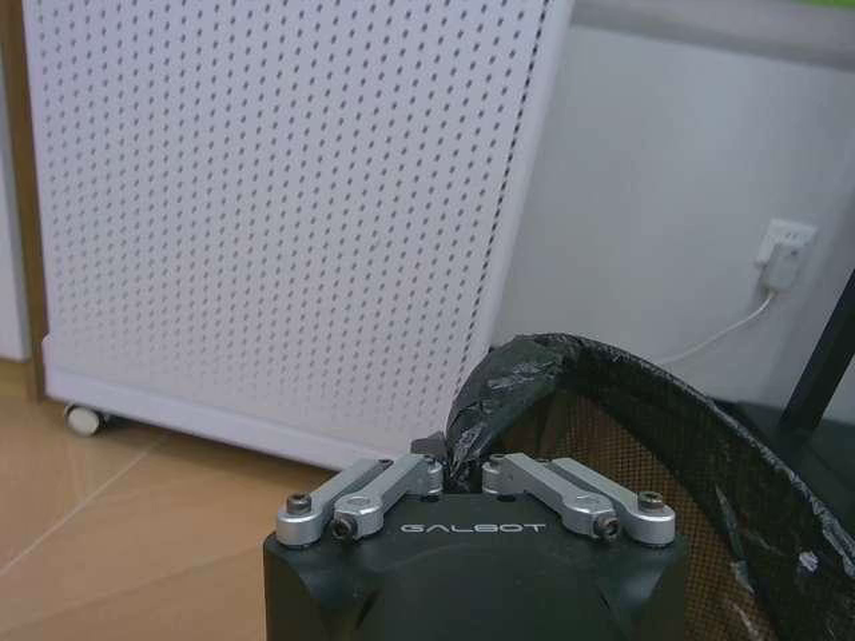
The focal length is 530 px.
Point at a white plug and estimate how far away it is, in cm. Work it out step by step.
Pixel: (779, 274)
Edge pixels: (773, 290), (790, 244)
Apparent span = √((790 - 773)² + (290 - 244)²) = 49 px
Actual span ≈ 8.9 cm
Depth = focal length × actual span / apparent span = 530 × 8.9 / 49 = 96.3 cm
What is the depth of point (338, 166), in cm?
54.4
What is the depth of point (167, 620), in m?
0.507
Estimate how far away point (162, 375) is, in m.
0.661
